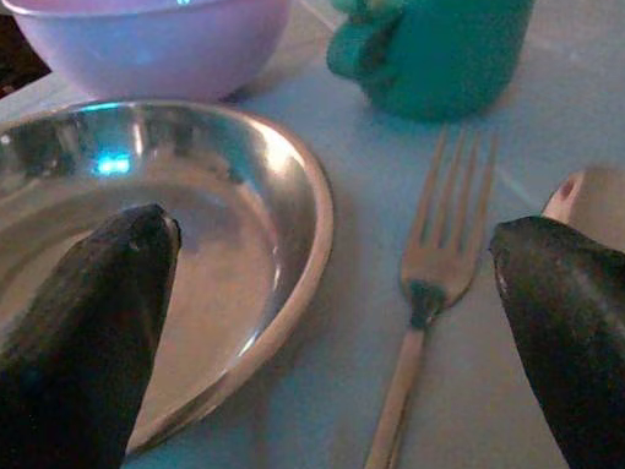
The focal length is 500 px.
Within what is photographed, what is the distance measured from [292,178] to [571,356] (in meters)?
0.104

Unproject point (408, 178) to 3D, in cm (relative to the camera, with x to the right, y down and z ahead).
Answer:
(3.7, -2.2, 19.4)

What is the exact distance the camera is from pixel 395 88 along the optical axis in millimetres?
211

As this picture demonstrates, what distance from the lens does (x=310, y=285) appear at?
121 millimetres

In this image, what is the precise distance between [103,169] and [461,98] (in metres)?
0.150

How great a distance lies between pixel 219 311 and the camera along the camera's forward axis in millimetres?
145

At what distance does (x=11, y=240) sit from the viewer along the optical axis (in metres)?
0.175

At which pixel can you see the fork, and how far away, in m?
[431, 256], 0.156 m

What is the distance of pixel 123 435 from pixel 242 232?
9.9cm

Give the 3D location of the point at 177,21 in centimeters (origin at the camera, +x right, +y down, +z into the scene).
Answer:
(-5.3, -8.3, 18.9)

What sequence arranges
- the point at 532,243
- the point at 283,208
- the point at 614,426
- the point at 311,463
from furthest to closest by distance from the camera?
the point at 283,208 > the point at 311,463 > the point at 532,243 > the point at 614,426

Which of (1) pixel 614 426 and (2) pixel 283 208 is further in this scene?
(2) pixel 283 208

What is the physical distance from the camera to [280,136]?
17.0cm

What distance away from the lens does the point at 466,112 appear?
0.218m

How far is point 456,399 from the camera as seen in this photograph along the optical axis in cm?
12.0

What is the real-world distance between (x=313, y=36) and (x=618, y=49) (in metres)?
0.181

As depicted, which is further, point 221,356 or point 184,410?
point 221,356

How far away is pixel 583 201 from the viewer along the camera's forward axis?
143 mm
